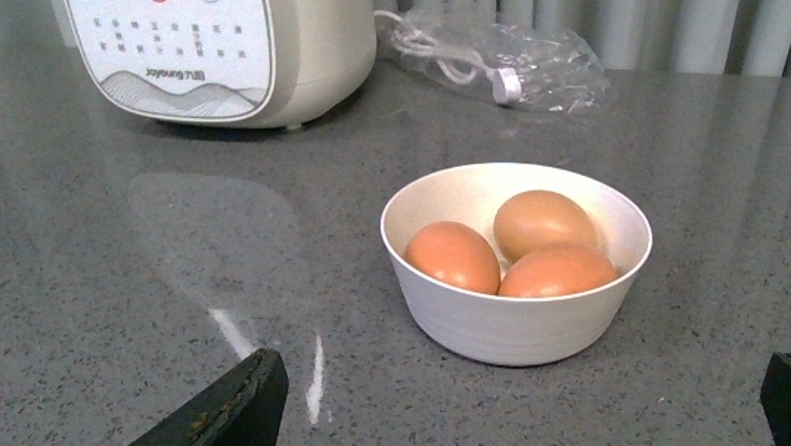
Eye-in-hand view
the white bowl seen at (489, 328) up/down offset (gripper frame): down 0.07m
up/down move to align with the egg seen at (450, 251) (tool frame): down 0.06m
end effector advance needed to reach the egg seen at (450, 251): 0.14m
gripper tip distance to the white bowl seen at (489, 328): 0.13m
